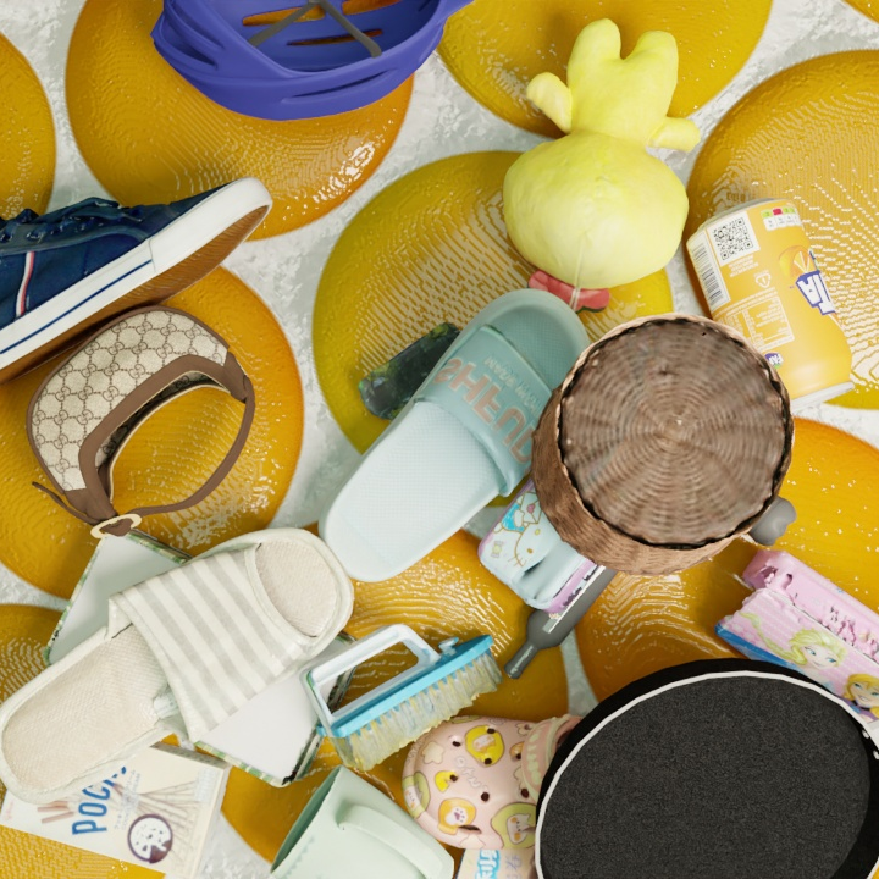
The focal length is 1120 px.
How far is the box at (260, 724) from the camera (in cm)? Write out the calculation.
Opposite edges: (64, 608), (322, 741)
Real size parallel to the image plane ≈ 20.8 cm
Size in pixels = √((322 − 64)² + (741 − 608)²) = 290 px
Distance from the camera = focal length × real size / size in pixels = 1120 × 20.8 / 290 = 80.3 cm
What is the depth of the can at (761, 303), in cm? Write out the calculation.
Opposite edges: (733, 208), (808, 405)
Real size parallel to the image plane ≈ 14.8 cm
Size in pixels = √((808 − 733)² + (405 − 208)²) = 211 px
Distance from the camera = focal length × real size / size in pixels = 1120 × 14.8 / 211 = 78.6 cm
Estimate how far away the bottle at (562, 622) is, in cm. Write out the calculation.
Opposite edges: (505, 673), (609, 568)
Real size parallel to the image plane ≈ 10.5 cm
Size in pixels = √((609 − 505)² + (673 − 568)²) = 148 px
Distance from the camera = focal length × real size / size in pixels = 1120 × 10.5 / 148 = 79.5 cm
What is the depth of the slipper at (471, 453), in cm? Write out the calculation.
Opposite edges: (569, 306), (355, 580)
Real size parallel to the image plane ≈ 24.2 cm
Size in pixels = √((569 − 355)² + (580 − 306)²) = 348 px
Distance from the camera = focal length × real size / size in pixels = 1120 × 24.2 / 348 = 77.9 cm
